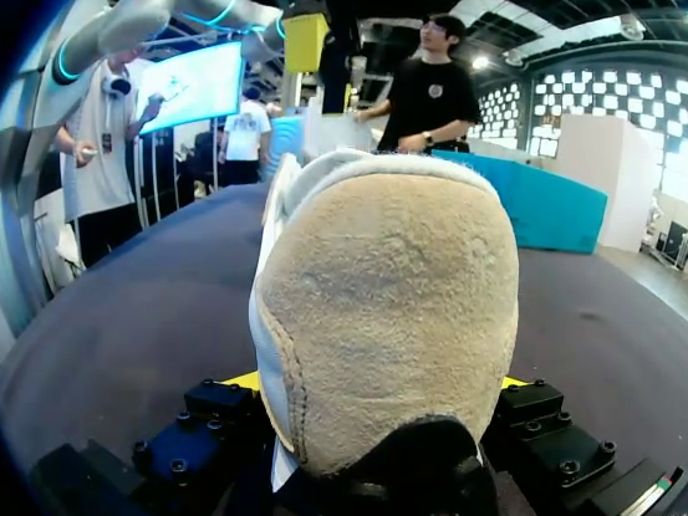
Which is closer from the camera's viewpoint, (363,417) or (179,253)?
(363,417)

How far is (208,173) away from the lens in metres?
2.895

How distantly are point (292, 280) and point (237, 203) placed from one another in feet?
1.904

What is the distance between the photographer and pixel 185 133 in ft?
9.159

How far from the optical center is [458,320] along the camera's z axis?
5.5cm

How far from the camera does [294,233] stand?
65mm

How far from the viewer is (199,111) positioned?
155.0 centimetres

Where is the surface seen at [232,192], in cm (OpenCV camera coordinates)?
(-34.2, -20.1, 72.8)

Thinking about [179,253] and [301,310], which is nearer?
[301,310]

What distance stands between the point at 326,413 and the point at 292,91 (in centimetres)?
580.5

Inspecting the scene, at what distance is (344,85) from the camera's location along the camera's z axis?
0.218 meters

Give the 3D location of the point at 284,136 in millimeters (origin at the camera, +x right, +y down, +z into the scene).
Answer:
(-754, -1476, 2889)

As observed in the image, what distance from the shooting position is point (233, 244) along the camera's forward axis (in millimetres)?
334

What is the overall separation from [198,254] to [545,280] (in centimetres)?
44.5

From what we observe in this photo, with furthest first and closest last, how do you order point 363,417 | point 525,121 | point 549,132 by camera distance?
1. point 525,121
2. point 549,132
3. point 363,417

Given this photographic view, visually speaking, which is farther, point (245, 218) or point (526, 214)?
point (245, 218)

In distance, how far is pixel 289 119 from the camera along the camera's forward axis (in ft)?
9.194

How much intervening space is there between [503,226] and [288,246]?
56 mm

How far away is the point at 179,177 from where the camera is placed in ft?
9.096

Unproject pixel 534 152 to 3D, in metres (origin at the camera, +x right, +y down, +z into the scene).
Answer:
(4.557, -2.729, 4.809)

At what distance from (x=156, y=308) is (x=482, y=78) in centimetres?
857.0

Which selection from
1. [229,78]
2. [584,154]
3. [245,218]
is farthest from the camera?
[584,154]

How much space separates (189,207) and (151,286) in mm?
415
